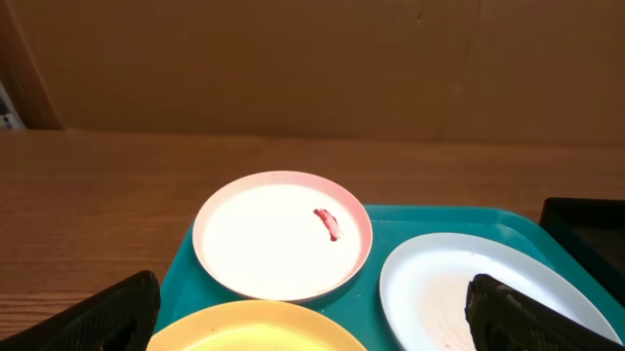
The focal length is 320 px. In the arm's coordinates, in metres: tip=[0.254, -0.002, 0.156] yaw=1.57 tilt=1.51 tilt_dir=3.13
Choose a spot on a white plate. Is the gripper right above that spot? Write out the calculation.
White plate: at (433, 264)
Where the gripper would land: below the picture
Offset right in the picture ≈ 0.134 m
Offset up in the picture ≈ 0.171 m
Picture right, in the arm's axes = (cos(yaw), sin(yaw)) = (cos(1.57), sin(1.57)) = (0.001, 1.000)
Picture up, in the arm's axes = (-sin(yaw), cos(yaw)) = (-1.000, 0.001)
Move = offset right * picture right + offset up * picture up = 0.134 * (0.001, 1.000) + 0.171 * (-1.000, 0.001) = (-0.171, 0.134) m
Target = tip + move = (0.254, -0.002) + (-0.171, 0.134) = (0.083, 0.132) m
Length of the move = sqrt((-0.171)^2 + 0.134^2) = 0.217 m
Lined up (within 0.02 m)? 0.217 >= 0.02, so no
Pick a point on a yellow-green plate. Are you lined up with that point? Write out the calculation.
Yellow-green plate: at (252, 325)
Where the gripper would land: below the picture
Offset right in the picture ≈ -0.038 m
Offset up in the picture ≈ 0.096 m
Picture right, in the arm's axes = (cos(yaw), sin(yaw)) = (cos(1.57), sin(1.57)) = (0.001, 1.000)
Picture up, in the arm's axes = (-sin(yaw), cos(yaw)) = (-1.000, 0.001)
Move = offset right * picture right + offset up * picture up = -0.038 * (0.001, 1.000) + 0.096 * (-1.000, 0.001) = (-0.096, -0.038) m
Target = tip + move = (0.254, -0.002) + (-0.096, -0.038) = (0.158, -0.040) m
Length of the move = sqrt((-0.096)^2 + (-0.038)^2) = 0.103 m
Lined up (within 0.02 m)? 0.103 >= 0.02, so no
